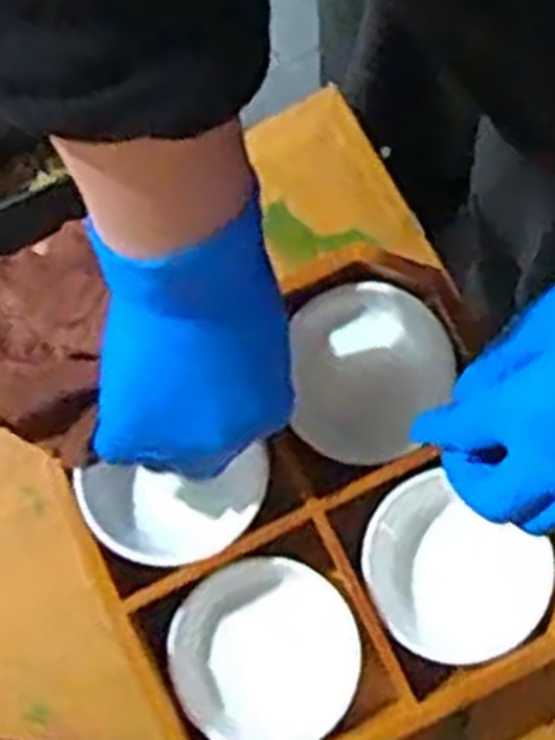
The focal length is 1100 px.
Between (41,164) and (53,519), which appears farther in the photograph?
(41,164)

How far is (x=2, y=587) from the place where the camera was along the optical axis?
1.826 feet

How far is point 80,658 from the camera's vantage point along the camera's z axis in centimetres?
55.1

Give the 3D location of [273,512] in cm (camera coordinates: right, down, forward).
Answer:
(-0.2, 6.5, 50.7)

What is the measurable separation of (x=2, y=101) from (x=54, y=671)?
32.8 cm

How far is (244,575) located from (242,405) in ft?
0.393

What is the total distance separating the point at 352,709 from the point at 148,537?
12.3 centimetres

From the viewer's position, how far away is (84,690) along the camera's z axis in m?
0.551

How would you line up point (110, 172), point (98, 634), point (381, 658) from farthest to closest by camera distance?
1. point (98, 634)
2. point (381, 658)
3. point (110, 172)

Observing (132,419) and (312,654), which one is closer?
(132,419)

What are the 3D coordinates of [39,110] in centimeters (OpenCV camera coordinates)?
(-6.7, -7.3, 31.0)

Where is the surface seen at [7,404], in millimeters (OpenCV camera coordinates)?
(-111, 14, 460)

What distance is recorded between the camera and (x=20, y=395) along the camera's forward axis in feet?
1.511

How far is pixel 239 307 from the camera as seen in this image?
1.364ft

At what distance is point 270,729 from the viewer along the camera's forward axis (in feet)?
1.775

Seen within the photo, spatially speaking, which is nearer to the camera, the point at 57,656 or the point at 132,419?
the point at 132,419

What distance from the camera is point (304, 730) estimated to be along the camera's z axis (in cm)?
53.7

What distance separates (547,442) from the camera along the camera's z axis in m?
0.413

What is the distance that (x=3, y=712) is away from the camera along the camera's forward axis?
552 millimetres

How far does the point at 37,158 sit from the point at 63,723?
0.797 m

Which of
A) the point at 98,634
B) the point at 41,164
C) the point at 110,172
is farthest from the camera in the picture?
the point at 41,164

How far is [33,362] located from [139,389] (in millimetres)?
53

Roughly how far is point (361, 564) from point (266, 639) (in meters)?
0.069
